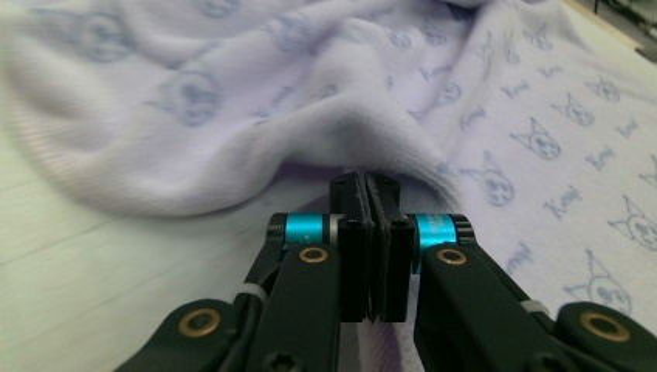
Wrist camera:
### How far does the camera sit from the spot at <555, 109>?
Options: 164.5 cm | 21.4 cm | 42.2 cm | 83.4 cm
21.4 cm

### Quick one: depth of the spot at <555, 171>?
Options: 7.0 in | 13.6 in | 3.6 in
7.0 in

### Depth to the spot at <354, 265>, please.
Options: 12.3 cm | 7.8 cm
7.8 cm

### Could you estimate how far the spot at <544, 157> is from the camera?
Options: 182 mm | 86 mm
182 mm

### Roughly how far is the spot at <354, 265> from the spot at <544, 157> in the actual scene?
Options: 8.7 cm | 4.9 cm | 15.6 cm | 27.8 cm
15.6 cm

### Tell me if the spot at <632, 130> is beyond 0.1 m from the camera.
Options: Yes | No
Yes

